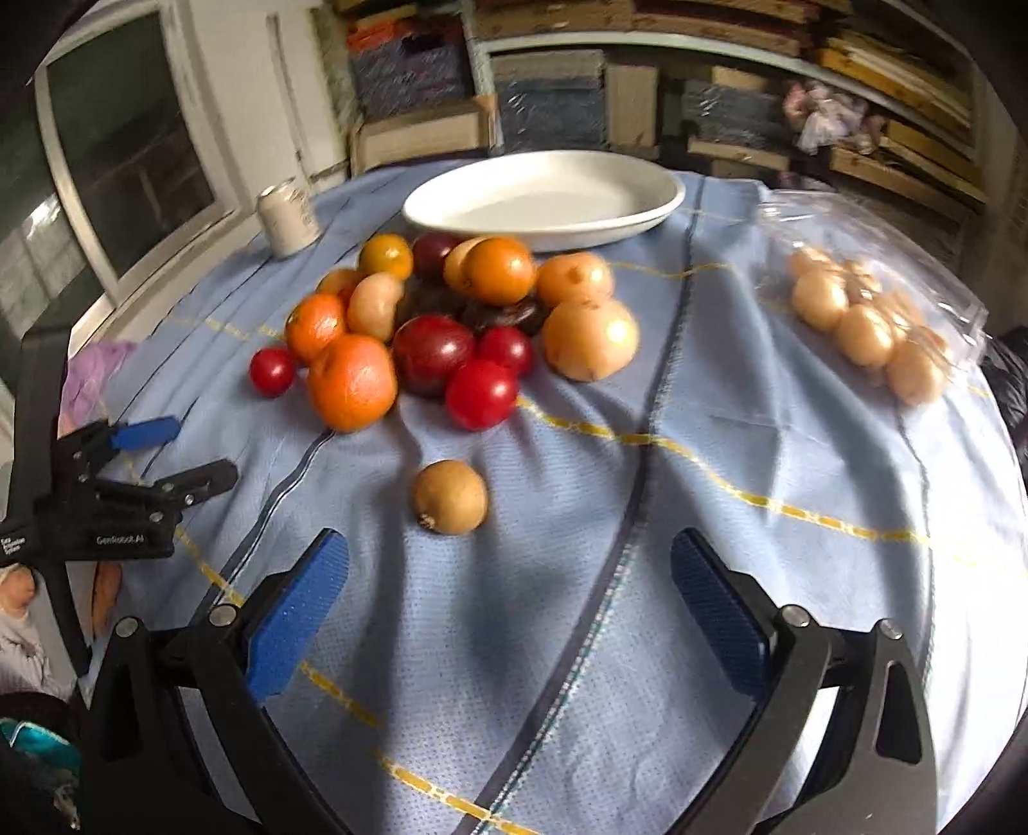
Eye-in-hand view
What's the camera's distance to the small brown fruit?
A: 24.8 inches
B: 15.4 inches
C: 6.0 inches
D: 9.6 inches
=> C
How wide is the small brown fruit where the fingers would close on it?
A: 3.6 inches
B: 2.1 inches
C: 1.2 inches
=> C
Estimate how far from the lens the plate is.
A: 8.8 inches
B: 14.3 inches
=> B
